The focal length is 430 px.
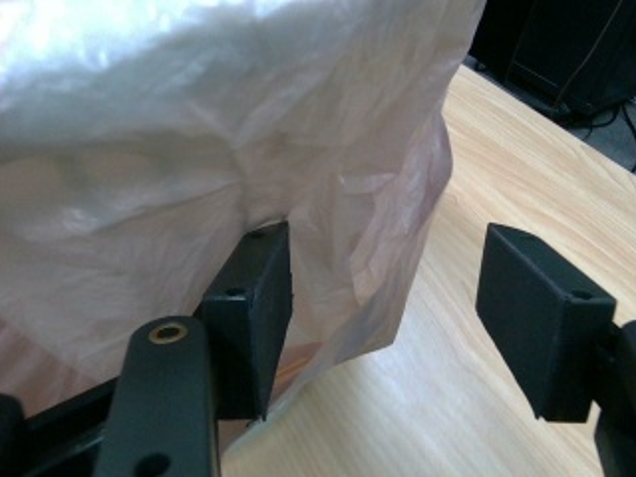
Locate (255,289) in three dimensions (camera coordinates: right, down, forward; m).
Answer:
(-0.011, 0.009, 0.074)

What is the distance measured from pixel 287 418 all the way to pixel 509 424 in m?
0.138

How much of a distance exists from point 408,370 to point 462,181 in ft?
0.684

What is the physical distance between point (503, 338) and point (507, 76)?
1.672 meters

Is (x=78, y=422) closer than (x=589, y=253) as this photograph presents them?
Yes

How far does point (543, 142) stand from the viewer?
18.02 inches

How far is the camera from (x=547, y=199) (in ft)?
1.303

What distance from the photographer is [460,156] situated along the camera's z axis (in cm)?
44.1

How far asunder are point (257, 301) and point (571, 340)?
0.053 metres

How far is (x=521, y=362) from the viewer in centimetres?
8.1

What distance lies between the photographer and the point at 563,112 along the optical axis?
148.1cm

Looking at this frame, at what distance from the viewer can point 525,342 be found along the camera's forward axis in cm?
7.9

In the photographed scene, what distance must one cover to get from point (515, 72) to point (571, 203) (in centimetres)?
130.9

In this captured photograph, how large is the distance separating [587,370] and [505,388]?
0.234 meters

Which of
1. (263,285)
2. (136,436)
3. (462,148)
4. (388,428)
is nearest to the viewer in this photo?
(136,436)

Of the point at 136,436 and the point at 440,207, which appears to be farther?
the point at 440,207

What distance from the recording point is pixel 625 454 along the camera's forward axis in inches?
2.36

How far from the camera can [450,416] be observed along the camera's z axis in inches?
10.44

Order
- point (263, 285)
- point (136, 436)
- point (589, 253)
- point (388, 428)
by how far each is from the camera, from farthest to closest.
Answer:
point (589, 253)
point (388, 428)
point (263, 285)
point (136, 436)

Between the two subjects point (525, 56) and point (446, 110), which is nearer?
point (446, 110)

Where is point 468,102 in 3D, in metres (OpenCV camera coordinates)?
(0.182, -0.165, 0.511)

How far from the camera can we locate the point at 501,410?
0.267 metres

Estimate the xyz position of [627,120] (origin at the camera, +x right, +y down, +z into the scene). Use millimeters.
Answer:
(1215, -466, 1618)
